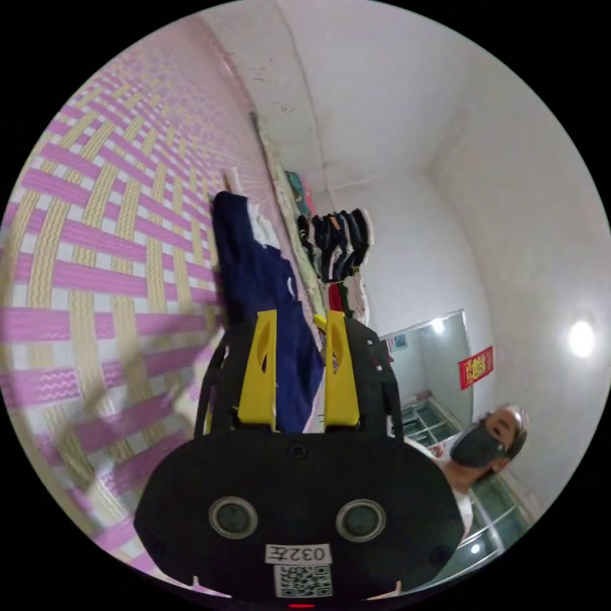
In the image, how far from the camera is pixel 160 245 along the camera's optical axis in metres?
0.121

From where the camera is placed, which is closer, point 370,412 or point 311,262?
point 370,412

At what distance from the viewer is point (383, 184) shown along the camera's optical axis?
2.191 meters

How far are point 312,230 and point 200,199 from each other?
3.144ft

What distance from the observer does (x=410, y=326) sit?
2265 millimetres

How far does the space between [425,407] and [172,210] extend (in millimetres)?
5853

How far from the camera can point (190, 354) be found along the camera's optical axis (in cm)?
13.0

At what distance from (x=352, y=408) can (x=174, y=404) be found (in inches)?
4.74

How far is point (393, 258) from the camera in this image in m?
2.253

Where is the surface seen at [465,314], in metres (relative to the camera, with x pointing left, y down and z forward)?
(-2.326, 0.040, 2.044)

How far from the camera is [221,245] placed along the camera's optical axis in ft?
0.711

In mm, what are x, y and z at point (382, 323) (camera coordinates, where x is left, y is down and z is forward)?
(-1018, 160, 2347)

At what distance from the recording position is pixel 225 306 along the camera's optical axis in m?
0.205

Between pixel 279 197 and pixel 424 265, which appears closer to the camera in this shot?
pixel 279 197

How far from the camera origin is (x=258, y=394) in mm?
69

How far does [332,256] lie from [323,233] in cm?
19.1

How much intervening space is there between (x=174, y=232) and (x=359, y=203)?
9.134 feet

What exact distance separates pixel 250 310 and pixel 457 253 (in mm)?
3030

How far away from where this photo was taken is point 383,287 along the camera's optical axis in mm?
2304

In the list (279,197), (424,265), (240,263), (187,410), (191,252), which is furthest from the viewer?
(424,265)

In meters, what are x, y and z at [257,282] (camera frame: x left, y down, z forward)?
(0.079, -0.046, 0.270)

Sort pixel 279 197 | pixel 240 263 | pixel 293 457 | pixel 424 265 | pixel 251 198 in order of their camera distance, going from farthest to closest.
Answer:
pixel 424 265 → pixel 279 197 → pixel 251 198 → pixel 240 263 → pixel 293 457
